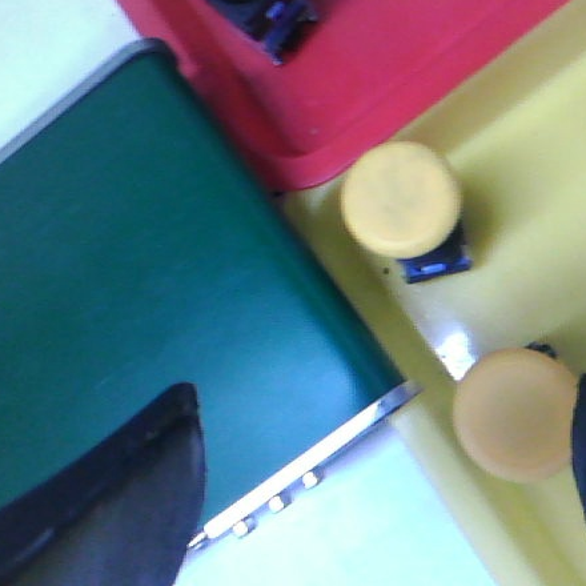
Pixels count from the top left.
Moving straight along its axis, the tool tip reaches the level of the red plastic tray at pixel (413, 16) after 8.5 inches.
In the pointing direction, the distance still to close between the jaws and the yellow button at pixel (402, 199) is 4.0 inches.
Centering the claw on the red plastic tray at pixel (413, 16) means moving it 0.3 inches right and 2.6 inches up.
